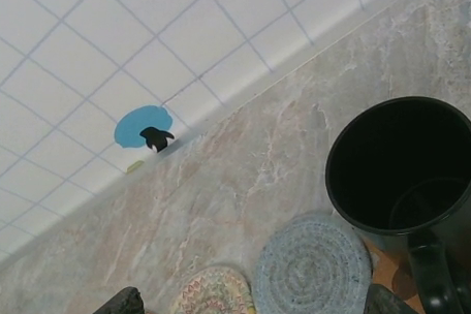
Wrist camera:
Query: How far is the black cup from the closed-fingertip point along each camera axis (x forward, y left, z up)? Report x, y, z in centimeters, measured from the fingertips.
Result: (19.0, -11.6, 2.0)
